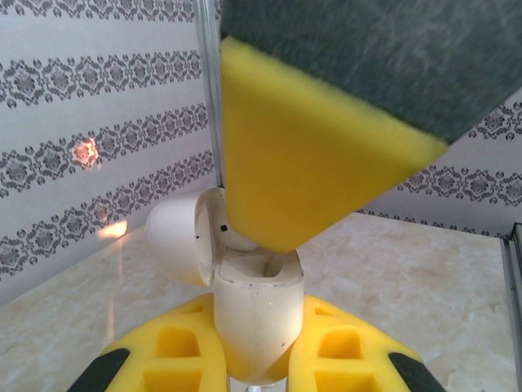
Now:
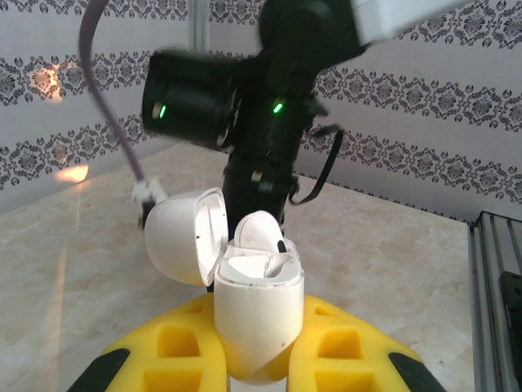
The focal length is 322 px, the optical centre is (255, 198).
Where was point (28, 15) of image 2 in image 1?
[68, 102]
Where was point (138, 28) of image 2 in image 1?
[159, 93]
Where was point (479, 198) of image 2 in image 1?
[509, 210]
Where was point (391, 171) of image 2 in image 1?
[413, 192]
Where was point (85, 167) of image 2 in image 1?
[124, 223]
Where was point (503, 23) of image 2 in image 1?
hidden
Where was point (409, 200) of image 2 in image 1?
[437, 219]
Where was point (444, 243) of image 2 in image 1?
[476, 262]
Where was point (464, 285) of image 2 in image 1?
[502, 305]
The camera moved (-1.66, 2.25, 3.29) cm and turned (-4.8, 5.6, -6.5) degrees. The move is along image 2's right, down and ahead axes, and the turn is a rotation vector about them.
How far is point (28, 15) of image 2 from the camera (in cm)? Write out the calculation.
Same point in image 1: (68, 102)
Lens distortion: small
Without the rotation = (68, 102) rotated by (4.8, -5.6, 6.5) degrees = (31, 40)
Disparity in y = 40 - 15 = 25 px
Pixels from centre = 40 - 198 = -158 px
Depth = (focal length · move down - pixels from centre · move ahead) / disparity = (322 · 2.25 - (-158) · 3.29) / 25 = (724.5 - (-519.82)) / 25 = 1244.32 / 25 = 49.8 cm
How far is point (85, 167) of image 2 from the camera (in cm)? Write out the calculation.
Same point in image 1: (124, 223)
Lens distortion: small
Without the rotation = (124, 223) rotated by (4.8, -5.6, 6.5) degrees = (85, 179)
Disparity in y = 179 - 167 = 12 px
Pixels from centre = 179 - 198 = -19 px
Depth = (focal length · move down - pixels from centre · move ahead) / disparity = (322 · 2.25 - (-19) · 3.29) / 12 = (724.5 - (-62.51)) / 12 = 787.01 / 12 = 65.6 cm
